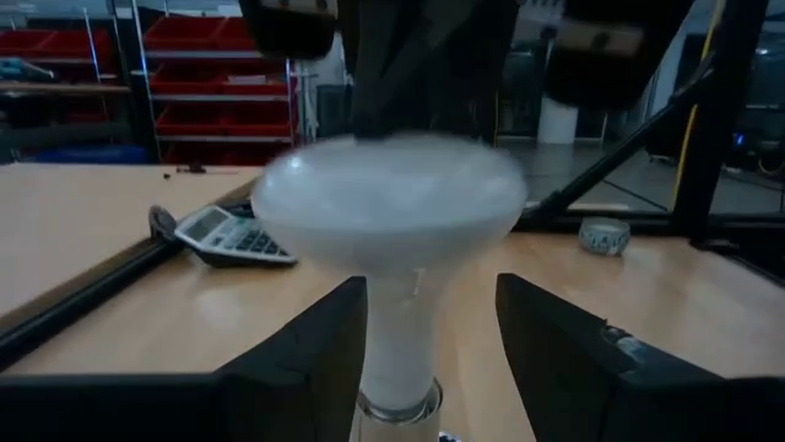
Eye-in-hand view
<question>Let me know the depth of the calculator near x=227, y=238. Report lengths in cm. Roughly is fine. Number only.</question>
<answer>49</answer>
<question>Looking at the gripper, is the calculator near x=227, y=238 off to its left or its right?</question>
<answer>left</answer>
